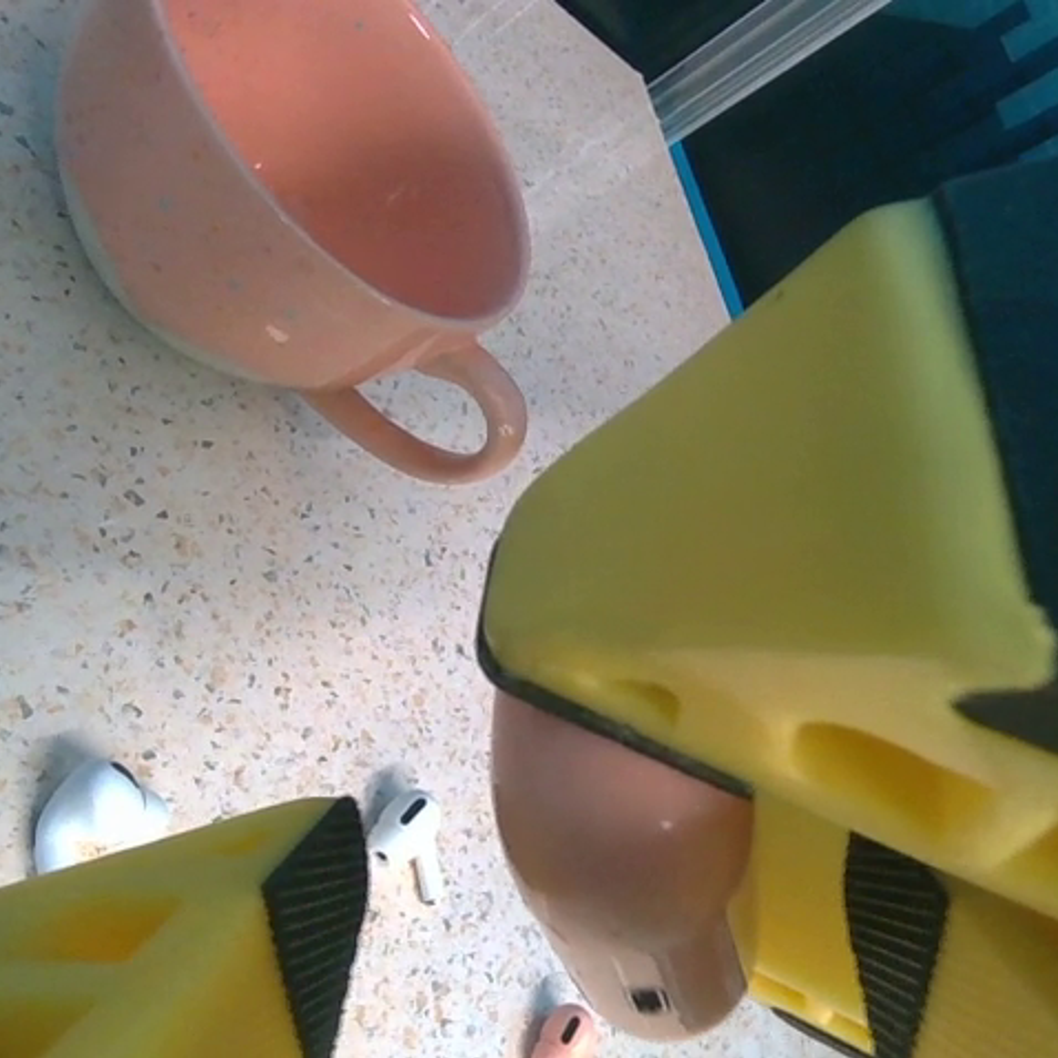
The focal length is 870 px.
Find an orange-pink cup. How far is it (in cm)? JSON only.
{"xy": [291, 182], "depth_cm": 26.8}
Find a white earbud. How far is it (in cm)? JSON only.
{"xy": [403, 835], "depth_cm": 22.5}
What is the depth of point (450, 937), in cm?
23.9
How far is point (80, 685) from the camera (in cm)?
18.4
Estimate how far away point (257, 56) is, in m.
0.24
